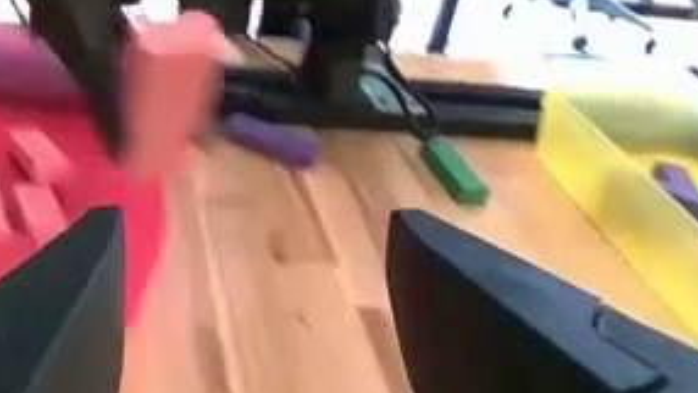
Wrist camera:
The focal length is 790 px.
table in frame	yes
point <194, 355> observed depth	0.435 m
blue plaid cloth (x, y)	blue plaid cloth not visible
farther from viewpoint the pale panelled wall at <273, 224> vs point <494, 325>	not in the image
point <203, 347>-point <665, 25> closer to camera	point <203, 347>
